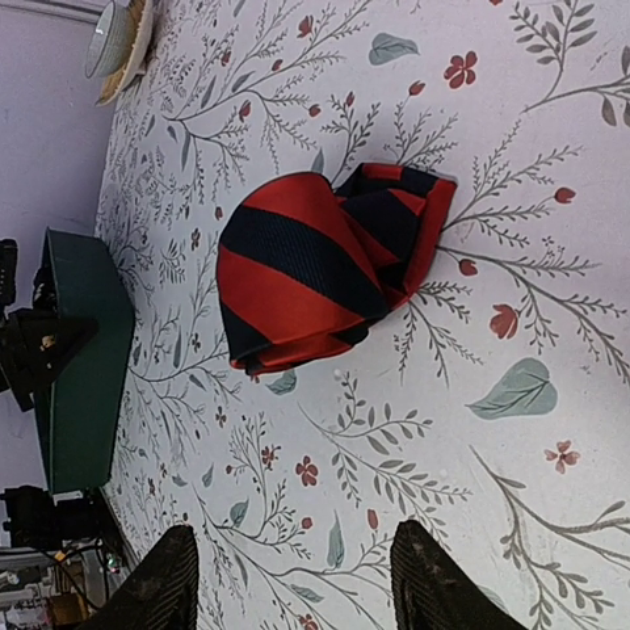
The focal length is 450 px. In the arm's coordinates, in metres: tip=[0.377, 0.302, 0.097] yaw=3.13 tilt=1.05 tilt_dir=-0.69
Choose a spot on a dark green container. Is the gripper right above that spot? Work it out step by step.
Dark green container: at (78, 412)
Going straight down, the gripper lands at: (483, 472)
Error right in the image ≈ -0.440 m
Error up in the image ≈ -0.006 m (measured in the arm's xy plane; from this camera angle, the point appears above the landing spot)
Image right, in the arm's axes = (cos(yaw), sin(yaw)) = (cos(3.13), sin(3.13)) = (-1.000, 0.012)
Image up, in the arm's axes = (-sin(yaw), cos(yaw)) = (-0.012, -1.000)
Move = error right × image right + error up × image up = -0.440 × (-1.000, 0.012) + (-0.006) × (-0.012, -1.000) = (0.440, 0.001) m
Goal = tip + move = (0.377, 0.302) + (0.440, 0.001) = (0.817, 0.303) m
Distance to move = √(0.440² + 0.001²) = 0.440 m
Lined up (within 0.02 m)? 0.440 ≥ 0.02, so no
